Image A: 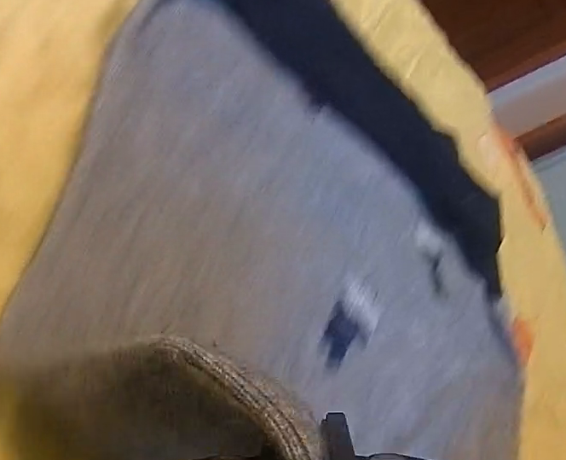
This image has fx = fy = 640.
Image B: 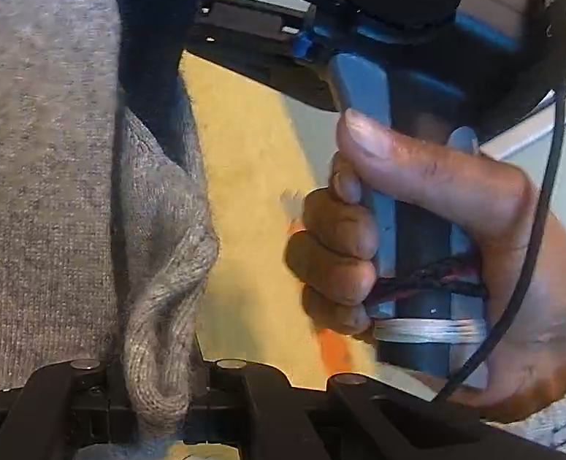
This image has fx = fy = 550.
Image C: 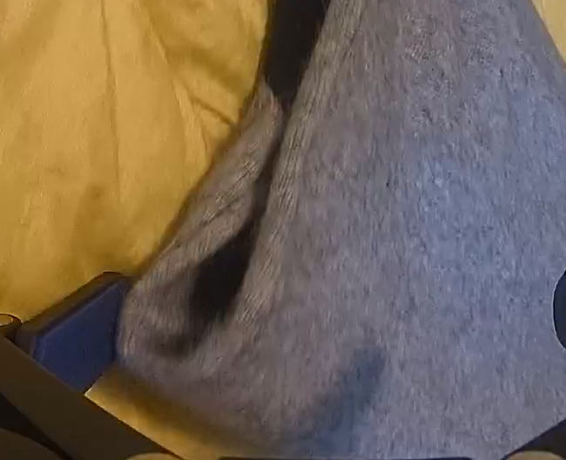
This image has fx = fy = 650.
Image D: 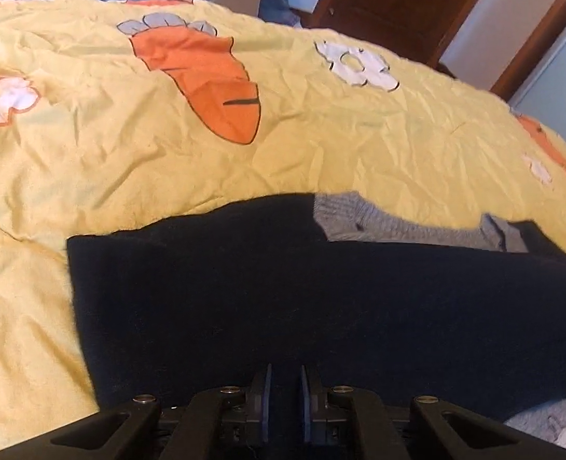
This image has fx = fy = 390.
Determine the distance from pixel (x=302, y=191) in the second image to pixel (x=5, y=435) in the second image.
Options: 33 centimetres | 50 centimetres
50 centimetres
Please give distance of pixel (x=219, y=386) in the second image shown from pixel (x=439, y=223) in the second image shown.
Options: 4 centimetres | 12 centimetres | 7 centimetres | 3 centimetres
12 centimetres
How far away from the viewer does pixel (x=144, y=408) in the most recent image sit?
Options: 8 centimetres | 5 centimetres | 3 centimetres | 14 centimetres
8 centimetres
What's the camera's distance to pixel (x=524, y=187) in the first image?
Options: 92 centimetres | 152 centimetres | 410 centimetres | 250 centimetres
92 centimetres
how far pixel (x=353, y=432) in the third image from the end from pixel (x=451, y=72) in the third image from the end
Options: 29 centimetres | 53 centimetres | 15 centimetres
15 centimetres
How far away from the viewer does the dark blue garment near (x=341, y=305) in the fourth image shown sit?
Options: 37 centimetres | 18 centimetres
18 centimetres
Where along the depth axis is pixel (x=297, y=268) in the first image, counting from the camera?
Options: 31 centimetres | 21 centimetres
31 centimetres
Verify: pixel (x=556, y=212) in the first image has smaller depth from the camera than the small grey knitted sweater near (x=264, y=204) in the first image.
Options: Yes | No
No
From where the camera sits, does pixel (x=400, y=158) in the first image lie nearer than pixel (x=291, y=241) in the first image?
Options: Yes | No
No
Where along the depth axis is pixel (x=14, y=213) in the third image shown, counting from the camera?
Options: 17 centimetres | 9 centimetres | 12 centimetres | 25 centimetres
12 centimetres
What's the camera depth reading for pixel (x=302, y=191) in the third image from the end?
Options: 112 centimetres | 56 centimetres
56 centimetres
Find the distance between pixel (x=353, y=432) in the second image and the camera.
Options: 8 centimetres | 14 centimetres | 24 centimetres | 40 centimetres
8 centimetres
